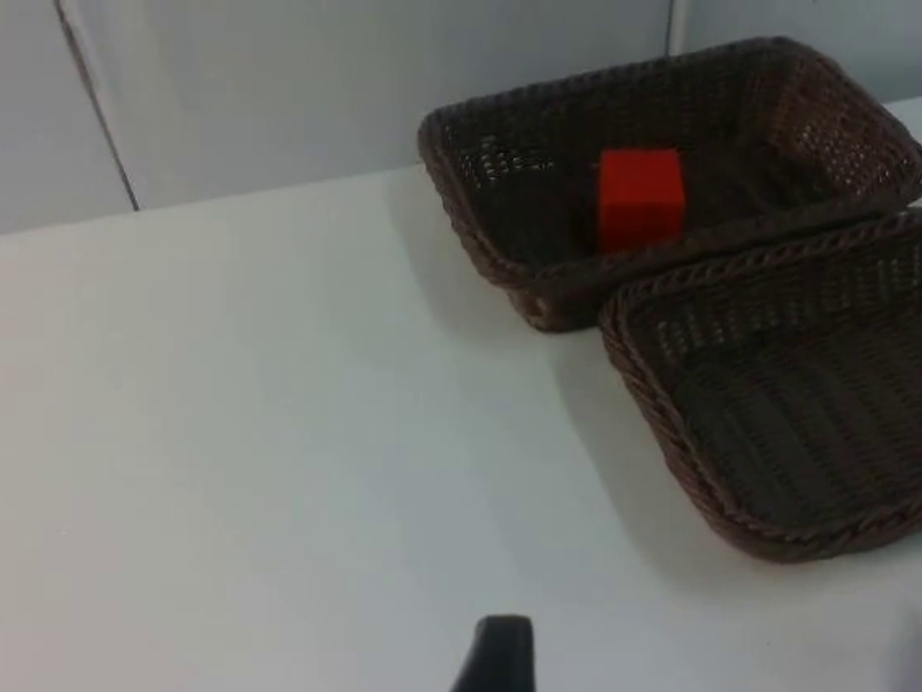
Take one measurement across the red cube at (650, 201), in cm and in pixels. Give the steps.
Physical span ≈ 5.0 cm
Opposite edges: (600, 201), (684, 201)
Span in the image = 684 − 600 = 84 px
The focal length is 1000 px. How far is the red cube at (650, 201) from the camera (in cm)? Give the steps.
Distance from the camera = focal length × physical span / span in the image = 1000 × 5.0 / 84 = 59.5 cm
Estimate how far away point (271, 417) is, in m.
0.589
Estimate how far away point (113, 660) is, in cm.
48.8
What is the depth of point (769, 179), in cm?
69.2
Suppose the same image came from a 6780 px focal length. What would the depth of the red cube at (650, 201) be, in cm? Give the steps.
Distance from the camera = focal length × physical span / span in the image = 6780 × 5.0 / 84 = 403.6 cm
